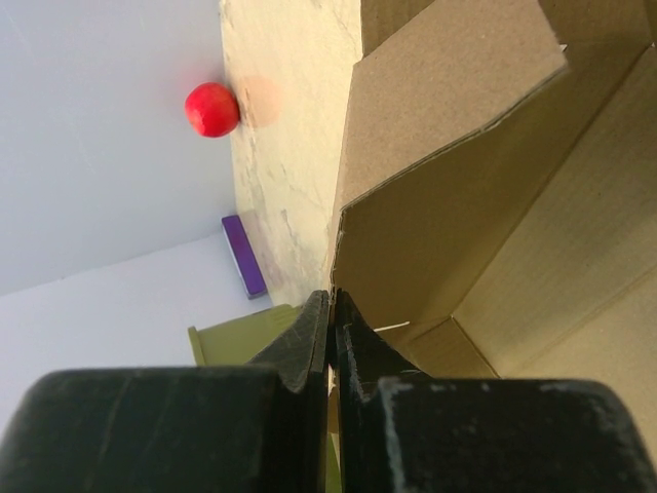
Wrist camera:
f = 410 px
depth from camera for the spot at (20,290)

80.6 cm

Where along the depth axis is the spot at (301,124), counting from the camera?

39.8 cm

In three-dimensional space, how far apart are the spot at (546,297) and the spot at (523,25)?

13.4 cm

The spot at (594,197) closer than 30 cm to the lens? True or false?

true

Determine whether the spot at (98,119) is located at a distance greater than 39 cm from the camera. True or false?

true

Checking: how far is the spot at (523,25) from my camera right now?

9.3 cm

